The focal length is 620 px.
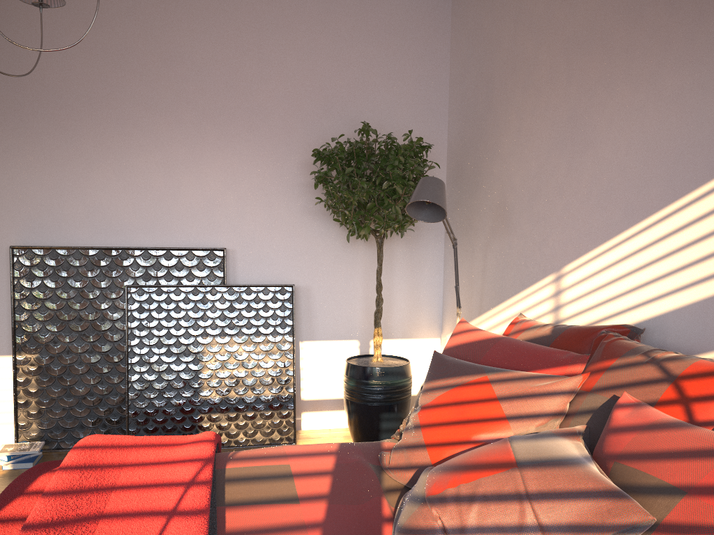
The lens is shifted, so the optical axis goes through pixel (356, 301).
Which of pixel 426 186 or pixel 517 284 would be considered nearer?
pixel 426 186

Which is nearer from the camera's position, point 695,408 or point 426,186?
point 695,408

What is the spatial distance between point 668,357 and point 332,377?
267 cm

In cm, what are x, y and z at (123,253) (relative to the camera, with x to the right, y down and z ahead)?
(-143, -29, 379)

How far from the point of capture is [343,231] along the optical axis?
4152 mm

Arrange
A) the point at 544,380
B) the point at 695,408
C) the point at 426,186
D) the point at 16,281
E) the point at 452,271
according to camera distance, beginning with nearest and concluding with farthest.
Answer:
the point at 695,408
the point at 544,380
the point at 426,186
the point at 16,281
the point at 452,271

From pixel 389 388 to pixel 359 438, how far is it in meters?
0.39

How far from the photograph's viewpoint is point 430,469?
5.77 feet

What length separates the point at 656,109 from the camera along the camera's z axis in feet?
7.28

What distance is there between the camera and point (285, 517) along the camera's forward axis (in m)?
1.75

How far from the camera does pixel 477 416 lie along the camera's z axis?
200 cm

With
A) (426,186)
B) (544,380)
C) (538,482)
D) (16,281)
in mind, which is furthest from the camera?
(16,281)

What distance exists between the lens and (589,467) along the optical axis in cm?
140

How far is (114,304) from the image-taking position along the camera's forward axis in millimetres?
3787

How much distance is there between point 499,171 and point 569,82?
752mm

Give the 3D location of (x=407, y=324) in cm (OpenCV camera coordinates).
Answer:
(35, 16, 432)

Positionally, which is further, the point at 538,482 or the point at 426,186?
the point at 426,186

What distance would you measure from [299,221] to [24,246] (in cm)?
165

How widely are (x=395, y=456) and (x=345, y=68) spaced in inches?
111

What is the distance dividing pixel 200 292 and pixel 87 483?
216cm

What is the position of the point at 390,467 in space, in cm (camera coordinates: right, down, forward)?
(11, 56, 207)

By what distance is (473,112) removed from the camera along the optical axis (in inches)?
150

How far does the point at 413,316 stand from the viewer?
4.32 meters
